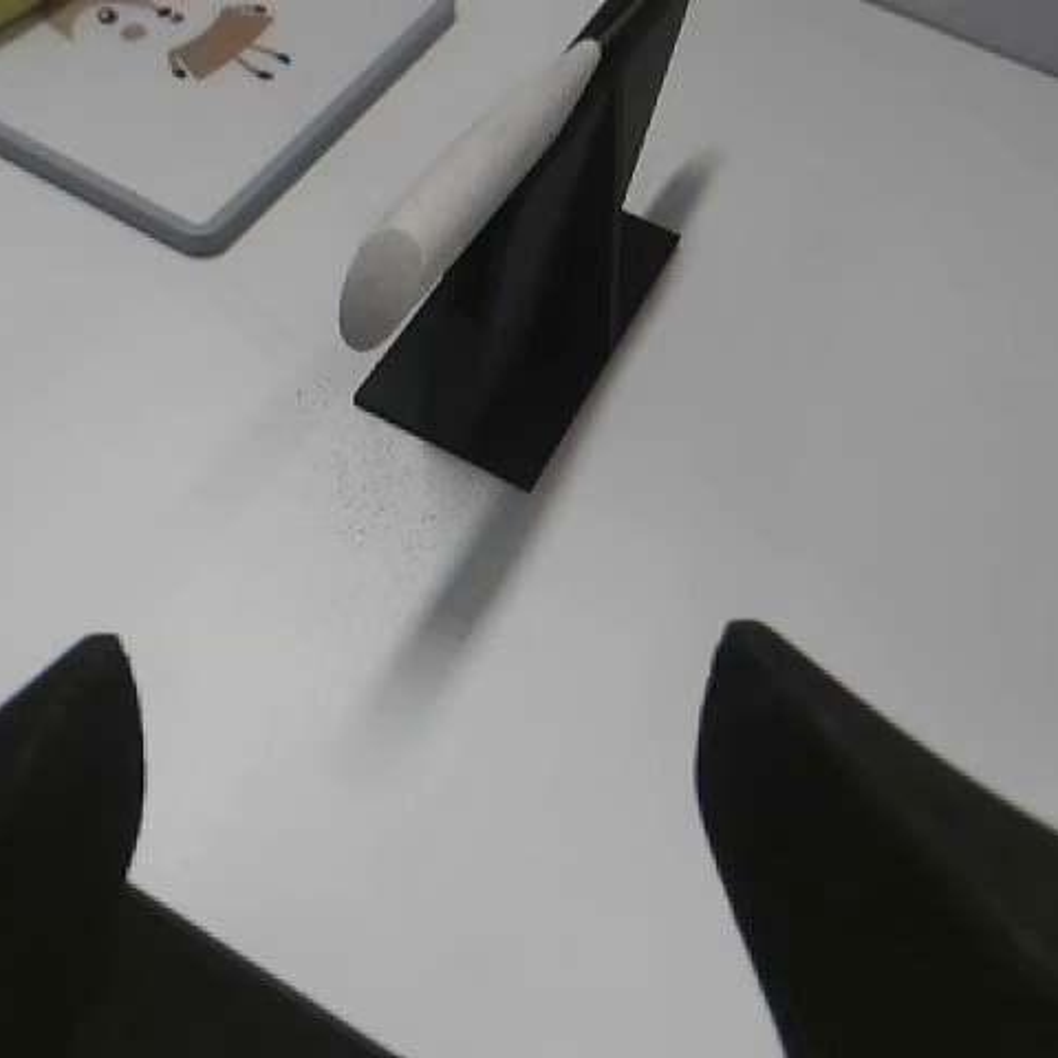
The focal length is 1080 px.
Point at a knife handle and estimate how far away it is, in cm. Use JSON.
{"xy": [470, 190], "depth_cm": 27.8}
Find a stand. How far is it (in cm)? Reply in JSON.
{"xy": [503, 393], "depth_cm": 42.1}
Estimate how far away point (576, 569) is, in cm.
39.1
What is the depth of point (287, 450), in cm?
40.6
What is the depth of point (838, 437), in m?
0.434
